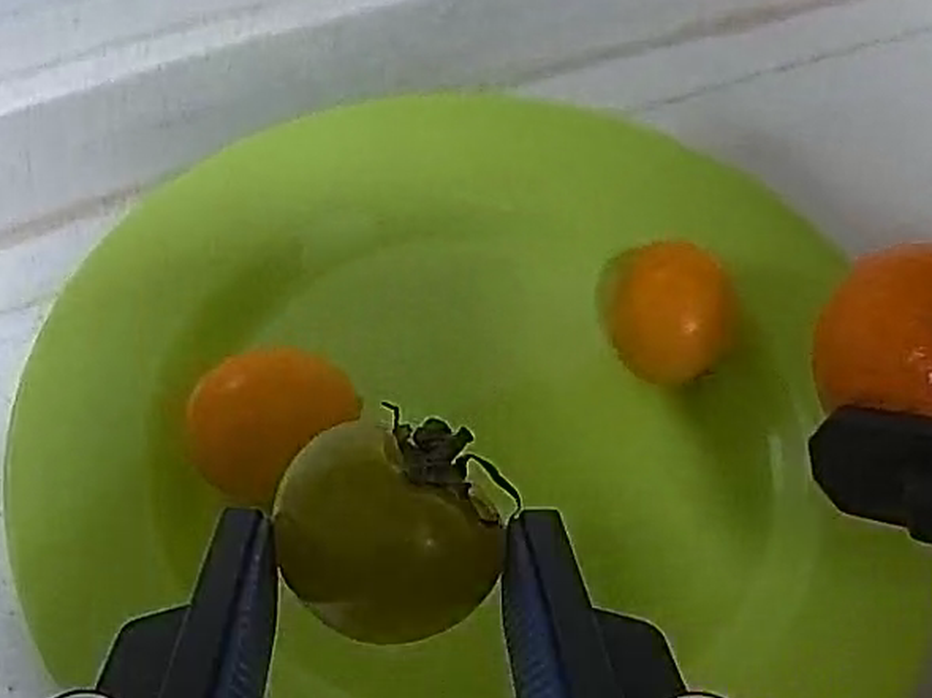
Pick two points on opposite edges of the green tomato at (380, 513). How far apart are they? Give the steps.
Actual span ~ 2.9 cm
Endpoints: (354, 422), (418, 640)
Span in the image = sqrt((418 - 354)**2 + (640 - 422)**2) = 227 px
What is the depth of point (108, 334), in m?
0.23
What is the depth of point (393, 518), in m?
0.11
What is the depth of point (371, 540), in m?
0.11
